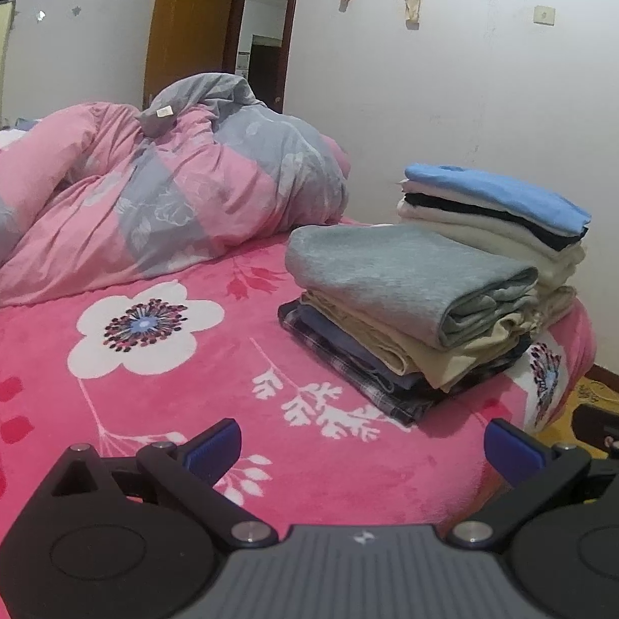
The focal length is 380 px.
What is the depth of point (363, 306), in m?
0.345
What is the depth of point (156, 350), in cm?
42.2
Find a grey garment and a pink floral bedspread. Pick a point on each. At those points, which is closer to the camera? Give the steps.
Grey garment: pixel (441, 291), depth ≈ 31.0 cm
Pink floral bedspread: pixel (123, 368), depth ≈ 38.6 cm
Compare the depths: 31.0 < 38.6
Answer: grey garment
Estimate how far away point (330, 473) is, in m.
0.298
